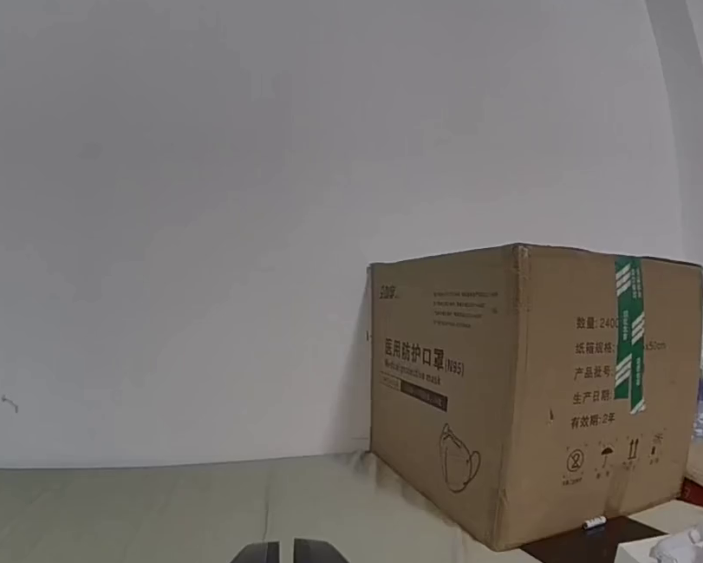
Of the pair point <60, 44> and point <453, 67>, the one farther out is point <453, 67>.
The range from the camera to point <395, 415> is 113 cm.
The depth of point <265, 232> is 120 cm.
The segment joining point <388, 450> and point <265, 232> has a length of 62 cm.
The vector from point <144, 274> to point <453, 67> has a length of 107 cm.
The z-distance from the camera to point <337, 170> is 127 cm.
